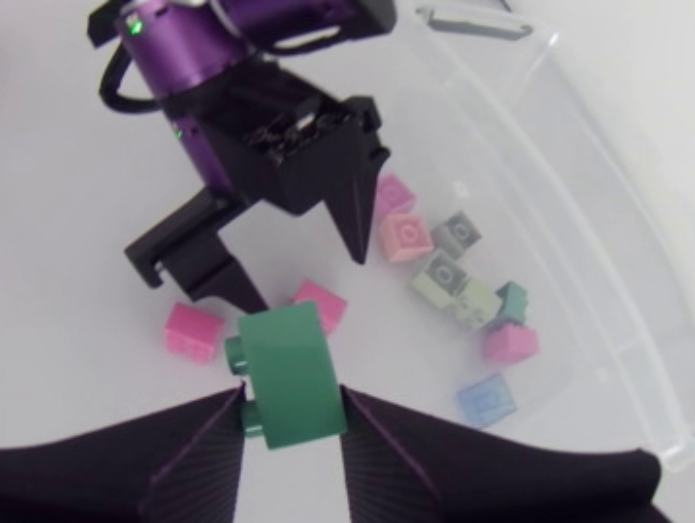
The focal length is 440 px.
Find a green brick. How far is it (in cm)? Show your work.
Location: (292, 368)
Endpoints: (267, 311), (300, 443)
Apparent span = √((300 - 267)² + (443 - 311)²) = 136 px
Real span ≈ 3.1 cm
Distance from the camera = focal length × real span / apparent span = 440 × 3.1 / 136 = 10.0 cm
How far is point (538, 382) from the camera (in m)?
0.328
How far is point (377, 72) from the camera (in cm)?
45.7
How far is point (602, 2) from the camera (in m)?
0.498
